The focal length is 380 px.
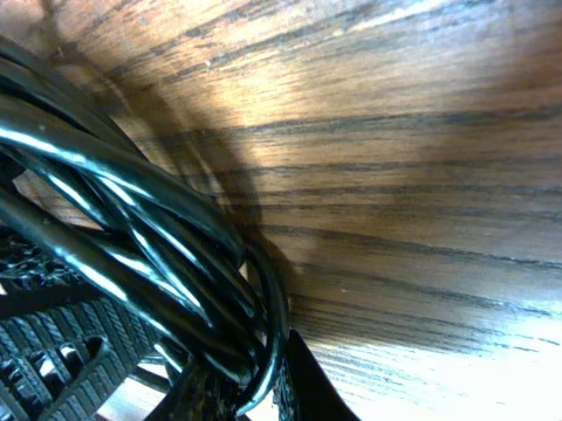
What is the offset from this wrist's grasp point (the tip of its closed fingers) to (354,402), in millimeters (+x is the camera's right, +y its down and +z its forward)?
(25, 18, 10)

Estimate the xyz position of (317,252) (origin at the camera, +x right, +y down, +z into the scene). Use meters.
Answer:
(0.007, 0.008, 0.075)

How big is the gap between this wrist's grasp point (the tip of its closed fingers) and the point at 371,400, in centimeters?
3.2

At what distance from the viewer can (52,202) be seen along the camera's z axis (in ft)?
0.385

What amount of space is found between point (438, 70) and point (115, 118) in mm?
65

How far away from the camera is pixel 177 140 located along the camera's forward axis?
75 mm

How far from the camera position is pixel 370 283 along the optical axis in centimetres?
7.3

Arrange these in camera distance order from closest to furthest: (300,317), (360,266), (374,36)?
(374,36), (360,266), (300,317)

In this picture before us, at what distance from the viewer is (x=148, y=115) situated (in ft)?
0.246

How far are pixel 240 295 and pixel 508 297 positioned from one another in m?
0.047

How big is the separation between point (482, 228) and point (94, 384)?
8.3 centimetres

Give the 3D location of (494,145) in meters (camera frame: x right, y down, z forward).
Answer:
(0.026, -0.008, 0.048)

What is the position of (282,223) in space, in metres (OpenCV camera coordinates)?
(0.000, 0.003, 0.075)

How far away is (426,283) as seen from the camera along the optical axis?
67 millimetres

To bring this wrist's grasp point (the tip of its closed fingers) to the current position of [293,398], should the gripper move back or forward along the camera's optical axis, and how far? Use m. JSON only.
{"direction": "back", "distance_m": 0.029}

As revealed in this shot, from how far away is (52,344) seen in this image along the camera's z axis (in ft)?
0.242

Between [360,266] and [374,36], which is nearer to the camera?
[374,36]

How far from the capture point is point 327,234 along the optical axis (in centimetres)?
7.1

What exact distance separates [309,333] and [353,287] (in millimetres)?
25

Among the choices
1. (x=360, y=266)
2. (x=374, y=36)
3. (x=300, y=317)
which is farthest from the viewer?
(x=300, y=317)

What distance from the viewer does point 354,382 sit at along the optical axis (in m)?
0.099

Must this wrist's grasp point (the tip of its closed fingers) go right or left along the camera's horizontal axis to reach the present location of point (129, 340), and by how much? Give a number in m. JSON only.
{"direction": "left", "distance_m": 0.031}

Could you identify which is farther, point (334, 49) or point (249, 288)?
point (249, 288)

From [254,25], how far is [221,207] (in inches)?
1.54

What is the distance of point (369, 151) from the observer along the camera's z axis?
0.185 ft

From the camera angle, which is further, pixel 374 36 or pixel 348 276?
pixel 348 276

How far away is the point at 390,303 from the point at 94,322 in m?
0.061
